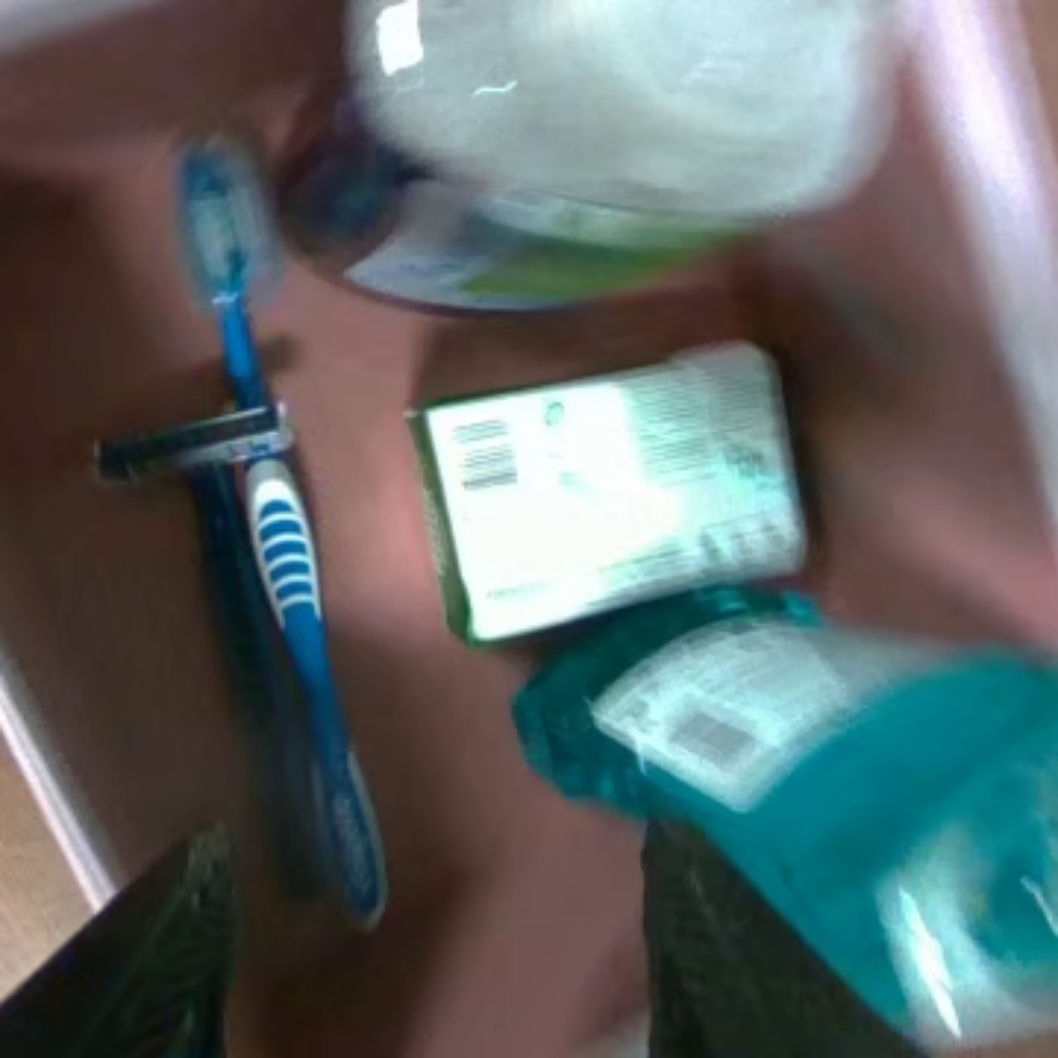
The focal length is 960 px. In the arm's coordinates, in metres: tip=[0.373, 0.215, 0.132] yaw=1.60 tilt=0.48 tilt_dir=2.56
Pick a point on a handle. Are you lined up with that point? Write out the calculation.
Handle: at (277, 509)
Going straight down, the gripper lands at: (249, 649)
Offset right in the picture ≈ 0.006 m
Offset up in the picture ≈ 0.033 m
Picture right, in the arm's axes = (cos(yaw), sin(yaw)) = (cos(1.60), sin(1.60)) = (-0.029, 1.000)
Picture up, in the arm's axes = (-sin(yaw), cos(yaw)) = (-1.000, -0.029)
Move = offset right · picture right + offset up · picture up = 0.006 · (-0.029, 1.000) + 0.033 · (-1.000, -0.029) = (-0.033, 0.005) m
Target = tip + move = (0.373, 0.215) + (-0.033, 0.005) = (0.340, 0.220) m
Distance to move = √((-0.033)² + 0.005²) = 0.033 m
Lined up (within 0.02 m)? 0.033 ≥ 0.02, so no
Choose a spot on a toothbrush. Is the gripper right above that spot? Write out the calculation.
Toothbrush: at (224, 216)
Going straight down, the gripper lands at: (249, 649)
Offset right in the picture ≈ -0.006 m
Offset up in the picture ≈ 0.100 m
Picture right, in the arm's axes = (cos(yaw), sin(yaw)) = (cos(1.60), sin(1.60)) = (-0.029, 1.000)
Picture up, in the arm's axes = (-sin(yaw), cos(yaw)) = (-1.000, -0.029)
Move = offset right · picture right + offset up · picture up = -0.006 · (-0.029, 1.000) + 0.100 · (-1.000, -0.029) = (-0.100, -0.009) m
Target = tip + move = (0.373, 0.215) + (-0.100, -0.009) = (0.273, 0.206) m
Distance to move = √((-0.100)² + (-0.009)²) = 0.100 m
Lined up (within 0.02 m)? 0.100 ≥ 0.02, so no
